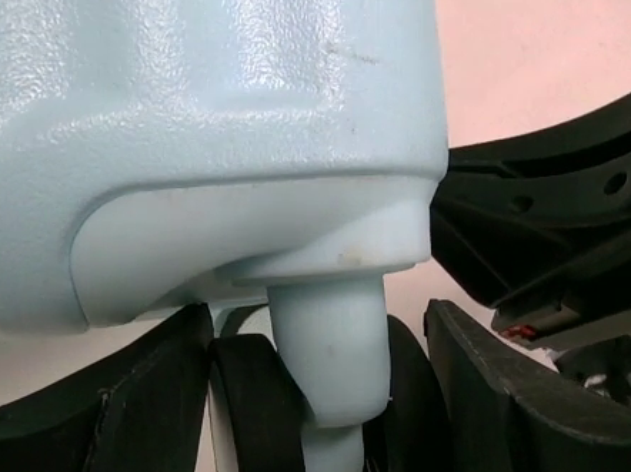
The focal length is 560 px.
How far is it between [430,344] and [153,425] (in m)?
0.067

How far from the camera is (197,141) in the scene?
87 millimetres

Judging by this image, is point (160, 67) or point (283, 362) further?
point (283, 362)

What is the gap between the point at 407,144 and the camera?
0.099 m

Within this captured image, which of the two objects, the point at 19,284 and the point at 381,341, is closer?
the point at 19,284

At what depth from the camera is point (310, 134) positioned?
91 millimetres

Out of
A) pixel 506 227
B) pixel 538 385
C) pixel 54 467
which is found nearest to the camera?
pixel 54 467

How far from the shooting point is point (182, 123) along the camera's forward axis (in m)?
0.087

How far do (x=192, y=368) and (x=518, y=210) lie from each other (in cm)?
11.8

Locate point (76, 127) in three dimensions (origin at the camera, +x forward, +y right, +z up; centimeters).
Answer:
(8.6, -3.6, 1.6)

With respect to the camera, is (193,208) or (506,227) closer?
(193,208)

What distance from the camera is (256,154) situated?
89mm

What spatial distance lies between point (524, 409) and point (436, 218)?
5.69 inches

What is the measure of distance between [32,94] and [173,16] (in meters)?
0.024

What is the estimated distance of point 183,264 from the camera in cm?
9.7

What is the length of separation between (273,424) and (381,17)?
0.270 feet

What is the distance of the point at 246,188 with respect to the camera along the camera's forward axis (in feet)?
0.296

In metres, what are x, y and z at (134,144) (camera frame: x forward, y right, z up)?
(0.086, -0.027, 0.014)

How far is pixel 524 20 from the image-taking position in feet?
1.277

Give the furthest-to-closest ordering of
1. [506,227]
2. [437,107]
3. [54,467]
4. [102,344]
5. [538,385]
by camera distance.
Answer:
[102,344] → [506,227] → [437,107] → [538,385] → [54,467]

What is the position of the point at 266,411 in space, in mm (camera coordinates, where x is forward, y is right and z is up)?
(117, -10, -37)

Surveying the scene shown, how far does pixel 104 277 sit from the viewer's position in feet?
0.314
